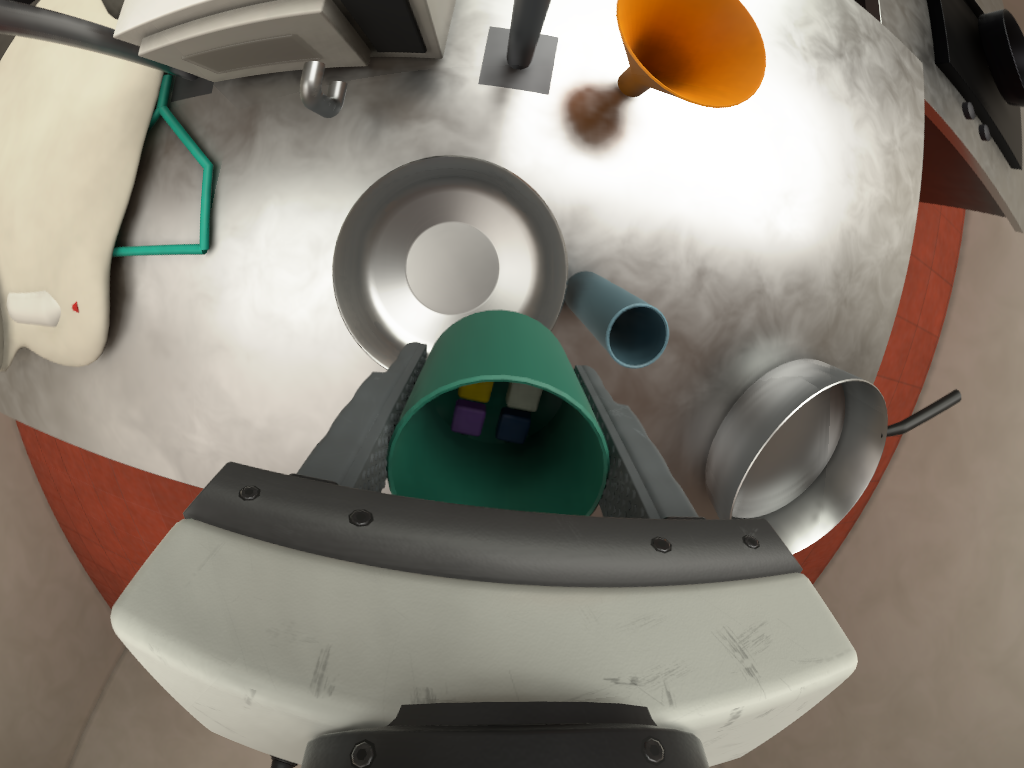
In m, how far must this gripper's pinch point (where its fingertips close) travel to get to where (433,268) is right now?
0.198

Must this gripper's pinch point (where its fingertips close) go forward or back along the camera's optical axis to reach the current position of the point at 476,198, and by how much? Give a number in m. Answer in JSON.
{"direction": "forward", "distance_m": 0.125}

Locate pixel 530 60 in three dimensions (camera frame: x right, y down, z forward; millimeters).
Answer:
(17, -290, 282)

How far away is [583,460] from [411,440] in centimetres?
7.1

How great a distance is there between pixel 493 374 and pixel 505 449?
0.105 meters

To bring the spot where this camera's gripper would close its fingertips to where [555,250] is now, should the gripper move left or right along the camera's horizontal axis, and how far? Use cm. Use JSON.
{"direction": "right", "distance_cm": 4.4}

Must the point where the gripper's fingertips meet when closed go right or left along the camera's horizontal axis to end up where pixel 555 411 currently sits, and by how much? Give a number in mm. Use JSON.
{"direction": "right", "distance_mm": 30}

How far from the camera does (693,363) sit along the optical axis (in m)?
0.426

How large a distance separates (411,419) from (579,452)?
7.2 cm

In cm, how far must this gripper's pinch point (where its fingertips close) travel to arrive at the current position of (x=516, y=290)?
18.3

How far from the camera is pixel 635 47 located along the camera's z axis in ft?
0.788

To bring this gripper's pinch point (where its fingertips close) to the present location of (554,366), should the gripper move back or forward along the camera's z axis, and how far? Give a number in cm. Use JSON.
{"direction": "back", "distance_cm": 6.8}

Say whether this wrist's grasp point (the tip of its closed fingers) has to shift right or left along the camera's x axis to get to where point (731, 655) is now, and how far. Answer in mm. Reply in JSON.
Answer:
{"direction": "right", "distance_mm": 42}

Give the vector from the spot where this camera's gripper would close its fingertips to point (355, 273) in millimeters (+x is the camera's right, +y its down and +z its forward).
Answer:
(-134, -95, 130)

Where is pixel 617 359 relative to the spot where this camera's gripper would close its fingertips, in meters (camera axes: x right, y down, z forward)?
(0.075, -0.012, 0.048)

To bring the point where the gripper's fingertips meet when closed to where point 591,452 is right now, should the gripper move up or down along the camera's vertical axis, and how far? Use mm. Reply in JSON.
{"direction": "down", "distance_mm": 31}

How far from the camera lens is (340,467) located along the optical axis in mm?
96

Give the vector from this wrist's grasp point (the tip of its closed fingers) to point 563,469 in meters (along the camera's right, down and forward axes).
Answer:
(0.030, 0.042, -0.033)

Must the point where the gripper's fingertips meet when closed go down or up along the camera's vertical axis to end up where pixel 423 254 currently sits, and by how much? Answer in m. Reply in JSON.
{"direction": "up", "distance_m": 0.116}

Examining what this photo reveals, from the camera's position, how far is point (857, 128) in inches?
12.19
